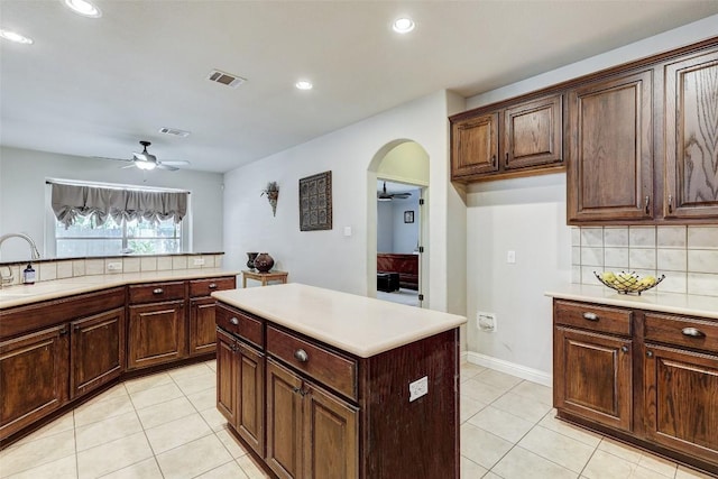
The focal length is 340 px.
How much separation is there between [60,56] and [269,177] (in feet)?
11.0

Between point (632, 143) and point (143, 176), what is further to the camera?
point (143, 176)

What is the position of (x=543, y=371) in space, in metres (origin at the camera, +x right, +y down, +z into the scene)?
(1.62, 1.16, 3.00)

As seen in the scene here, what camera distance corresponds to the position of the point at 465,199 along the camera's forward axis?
3484 mm

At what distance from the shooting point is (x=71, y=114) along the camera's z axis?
12.7ft

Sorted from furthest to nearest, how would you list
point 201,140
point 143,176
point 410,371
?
1. point 143,176
2. point 201,140
3. point 410,371

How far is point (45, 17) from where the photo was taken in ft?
7.00

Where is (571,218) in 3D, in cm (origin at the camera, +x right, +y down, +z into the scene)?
(156, -16, 252)

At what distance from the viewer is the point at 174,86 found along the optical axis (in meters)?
3.18

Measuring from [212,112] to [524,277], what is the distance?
3706 millimetres

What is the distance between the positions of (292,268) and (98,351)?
2.81 metres

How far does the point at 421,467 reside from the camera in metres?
1.41

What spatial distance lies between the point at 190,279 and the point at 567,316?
319cm

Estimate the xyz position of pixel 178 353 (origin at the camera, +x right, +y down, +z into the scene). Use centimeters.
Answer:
(-174, 111, 331)

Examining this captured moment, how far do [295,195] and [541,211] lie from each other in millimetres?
3464

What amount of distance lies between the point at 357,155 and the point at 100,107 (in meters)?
2.82

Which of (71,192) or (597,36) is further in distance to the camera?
(71,192)

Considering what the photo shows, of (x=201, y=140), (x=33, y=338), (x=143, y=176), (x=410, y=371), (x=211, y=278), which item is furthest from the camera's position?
(x=143, y=176)

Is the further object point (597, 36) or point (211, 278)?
point (211, 278)

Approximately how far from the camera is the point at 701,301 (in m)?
2.03

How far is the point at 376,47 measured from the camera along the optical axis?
2516mm

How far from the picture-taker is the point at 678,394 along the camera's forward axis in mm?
1869

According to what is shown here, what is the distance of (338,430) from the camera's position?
4.31 ft
